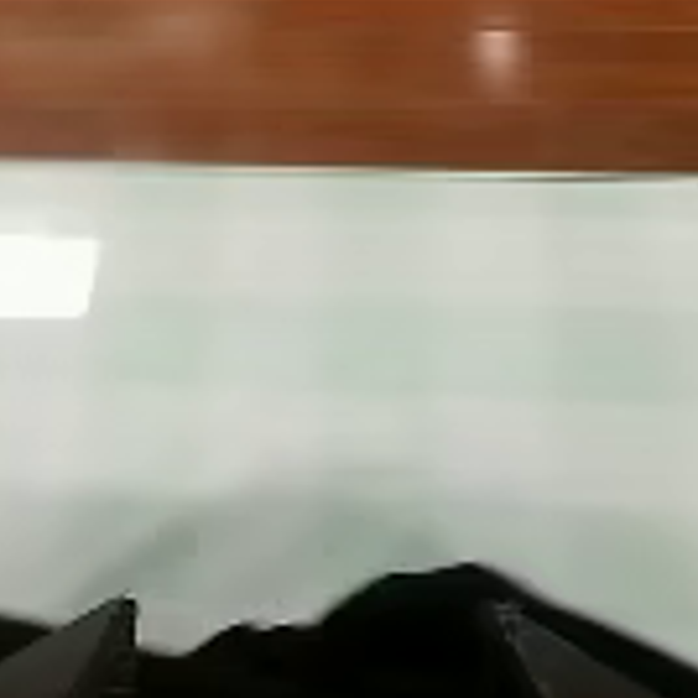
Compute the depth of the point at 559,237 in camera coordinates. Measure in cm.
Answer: 44.6 cm
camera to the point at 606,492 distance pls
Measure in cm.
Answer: 38.7 cm
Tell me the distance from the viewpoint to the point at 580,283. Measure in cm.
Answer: 43.4 cm
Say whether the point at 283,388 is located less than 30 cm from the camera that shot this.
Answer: nope
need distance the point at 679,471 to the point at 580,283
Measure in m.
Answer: 0.078 m
